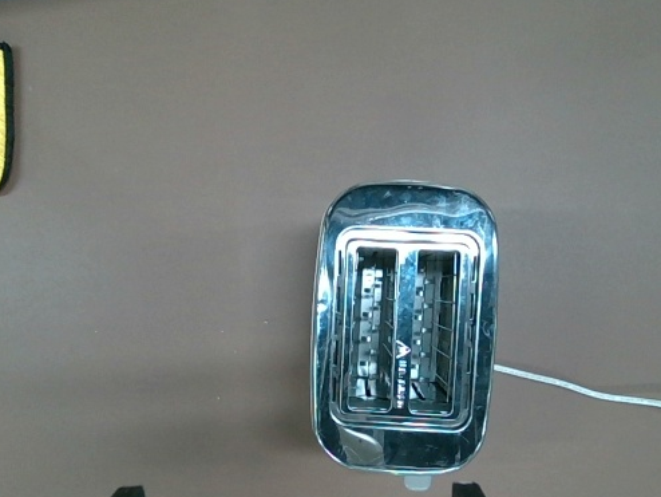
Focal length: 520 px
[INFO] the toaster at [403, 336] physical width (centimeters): 15.6
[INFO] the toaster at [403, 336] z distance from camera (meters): 0.435
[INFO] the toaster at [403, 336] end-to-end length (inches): 9.7
